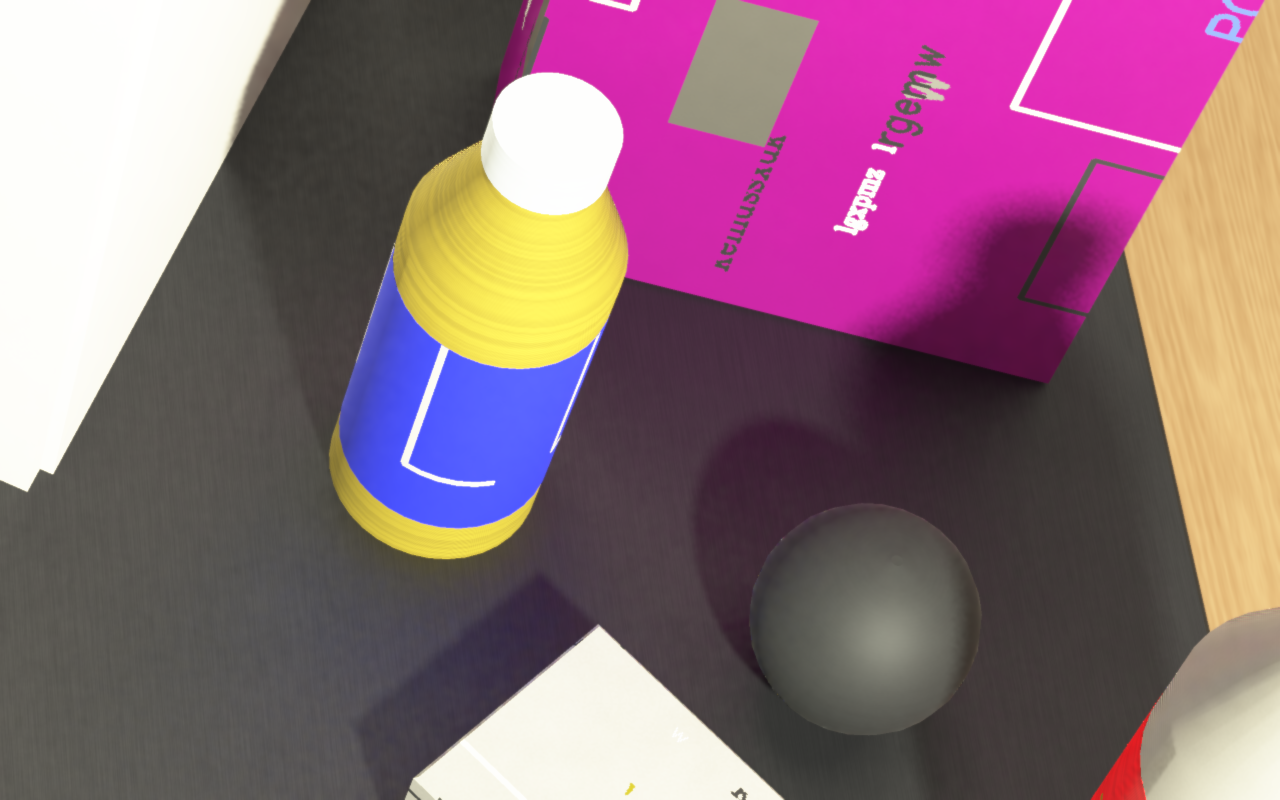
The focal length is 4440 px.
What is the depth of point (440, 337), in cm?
102.9
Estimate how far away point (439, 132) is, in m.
1.17
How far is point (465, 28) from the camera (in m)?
1.20
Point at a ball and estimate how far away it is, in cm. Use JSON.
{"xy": [865, 619], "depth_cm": 105.9}
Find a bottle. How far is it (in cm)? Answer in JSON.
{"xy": [485, 325], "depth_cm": 101.8}
